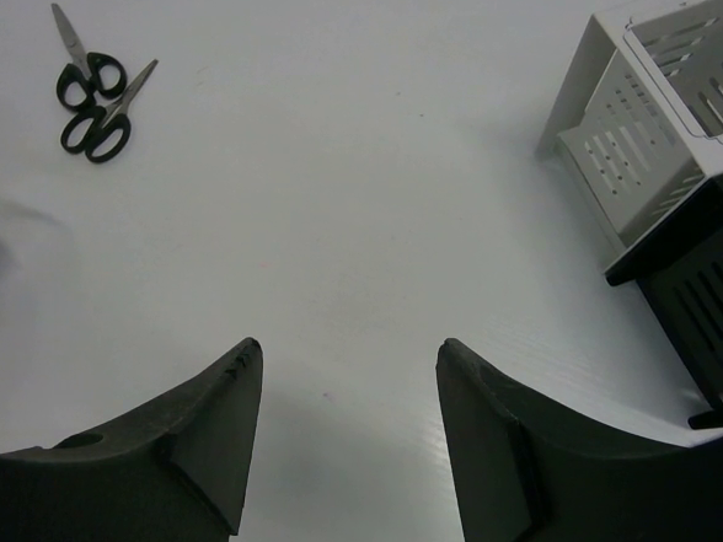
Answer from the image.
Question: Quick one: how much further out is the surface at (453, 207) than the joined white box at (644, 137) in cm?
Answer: 10.1 centimetres

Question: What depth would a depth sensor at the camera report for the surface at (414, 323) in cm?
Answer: 33.5 centimetres

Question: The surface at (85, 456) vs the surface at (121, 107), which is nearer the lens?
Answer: the surface at (85, 456)

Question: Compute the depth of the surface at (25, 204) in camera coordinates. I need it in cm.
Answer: 40.0 centimetres

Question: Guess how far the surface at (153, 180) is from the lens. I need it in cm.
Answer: 39.8 centimetres

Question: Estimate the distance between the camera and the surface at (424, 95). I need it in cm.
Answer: 40.5 centimetres

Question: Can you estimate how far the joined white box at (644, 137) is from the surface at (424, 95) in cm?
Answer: 18.9 centimetres

